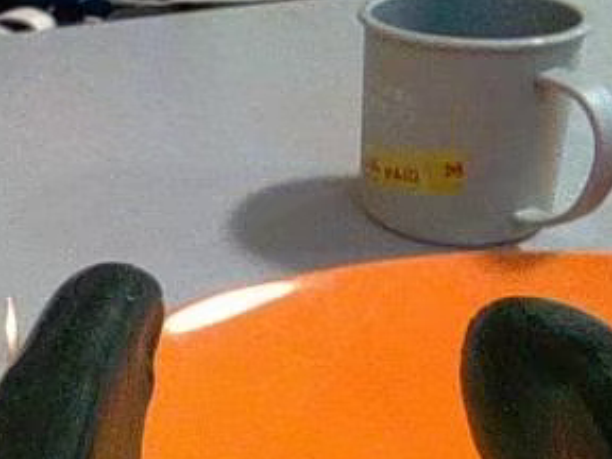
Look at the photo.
Prompt: Is the camera more than 0.6m away from point (402, 115)? Return a boolean.
Response: false

Prompt: Farther one, point (542, 317) or point (453, 279)? Reply in plain English.
Response: Between point (542, 317) and point (453, 279), the object deeper in the scene is point (453, 279).

Prompt: how much behind point (137, 398) is point (230, 194)
Measure in m. Reply in plain English.
Response: Along the depth axis, point (230, 194) lies beyond point (137, 398) by 0.276m.

Prompt: how far apart point (402, 115) and point (230, 194)
Measure in m. Reply in plain English.
Response: The Euclidean distance from point (402, 115) to point (230, 194) measures 0.088m.

Prompt: In this picture, how far from the camera is point (536, 285) in m? Reply in plain English.
Response: The image puts point (536, 285) at a depth of 0.281m.

